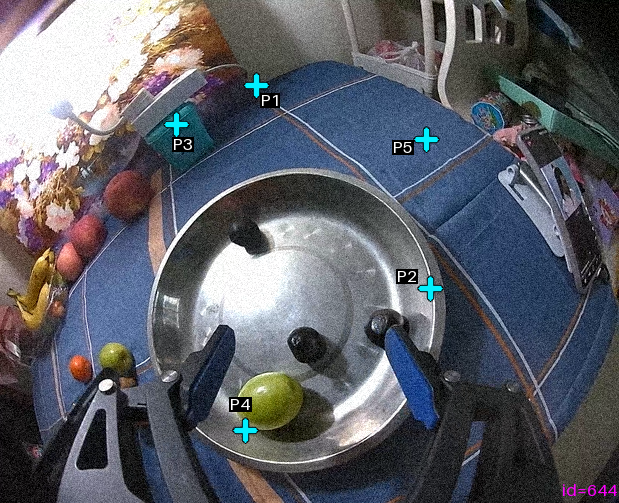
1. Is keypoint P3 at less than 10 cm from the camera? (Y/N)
N
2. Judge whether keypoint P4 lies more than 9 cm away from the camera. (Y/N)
Y
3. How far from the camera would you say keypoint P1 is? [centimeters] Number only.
36.9
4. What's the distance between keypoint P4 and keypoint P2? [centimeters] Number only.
16.2
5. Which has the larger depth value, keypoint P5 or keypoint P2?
keypoint P5
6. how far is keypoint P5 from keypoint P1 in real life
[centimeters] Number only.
35.9
